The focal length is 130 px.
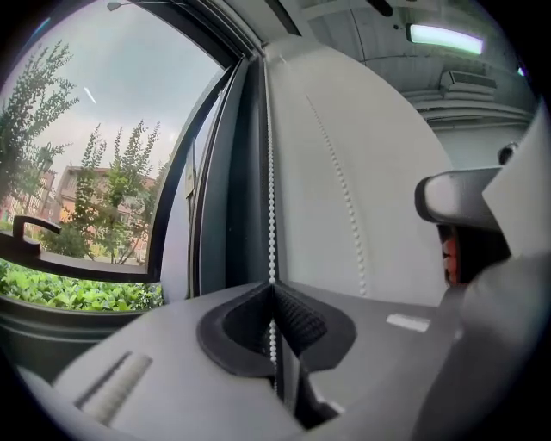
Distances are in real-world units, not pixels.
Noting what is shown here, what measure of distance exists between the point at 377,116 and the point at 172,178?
0.39 metres

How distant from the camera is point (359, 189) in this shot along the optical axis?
0.13 meters

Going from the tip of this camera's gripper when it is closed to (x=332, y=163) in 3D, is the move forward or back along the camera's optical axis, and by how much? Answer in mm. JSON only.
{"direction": "forward", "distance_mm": 38}

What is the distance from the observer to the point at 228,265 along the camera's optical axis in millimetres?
132

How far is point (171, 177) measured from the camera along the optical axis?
0.24m

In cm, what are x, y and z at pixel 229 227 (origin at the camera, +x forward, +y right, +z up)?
(14.3, -4.9, -1.1)

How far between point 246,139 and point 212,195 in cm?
10.7

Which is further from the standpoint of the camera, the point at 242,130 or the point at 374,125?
the point at 242,130

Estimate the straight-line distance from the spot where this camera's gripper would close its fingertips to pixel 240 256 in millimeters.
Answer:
49

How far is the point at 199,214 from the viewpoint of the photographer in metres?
0.12

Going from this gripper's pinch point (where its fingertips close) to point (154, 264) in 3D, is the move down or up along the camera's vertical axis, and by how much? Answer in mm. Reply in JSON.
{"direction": "down", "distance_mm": 49}

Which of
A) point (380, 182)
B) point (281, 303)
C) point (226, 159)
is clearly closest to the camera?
point (281, 303)

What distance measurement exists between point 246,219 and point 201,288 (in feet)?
0.28

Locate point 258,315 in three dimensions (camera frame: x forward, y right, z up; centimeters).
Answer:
(8.3, -1.0, -7.3)

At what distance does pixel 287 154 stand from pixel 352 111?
4.60 inches

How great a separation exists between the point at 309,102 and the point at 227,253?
0.890 ft

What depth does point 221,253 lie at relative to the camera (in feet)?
0.43

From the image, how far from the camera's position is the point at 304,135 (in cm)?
17.2

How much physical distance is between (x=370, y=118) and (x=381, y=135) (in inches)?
1.67

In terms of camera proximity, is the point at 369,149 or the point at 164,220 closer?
the point at 369,149

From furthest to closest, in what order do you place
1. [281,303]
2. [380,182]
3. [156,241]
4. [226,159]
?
[156,241] → [226,159] → [380,182] → [281,303]

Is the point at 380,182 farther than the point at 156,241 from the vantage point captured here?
No

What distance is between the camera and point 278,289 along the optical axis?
0.314ft

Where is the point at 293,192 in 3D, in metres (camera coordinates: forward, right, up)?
(0.162, 0.026, 0.033)

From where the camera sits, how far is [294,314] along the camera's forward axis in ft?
0.25

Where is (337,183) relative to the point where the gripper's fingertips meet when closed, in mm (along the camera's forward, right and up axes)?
(33, 69, 94)

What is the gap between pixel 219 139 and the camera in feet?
0.51
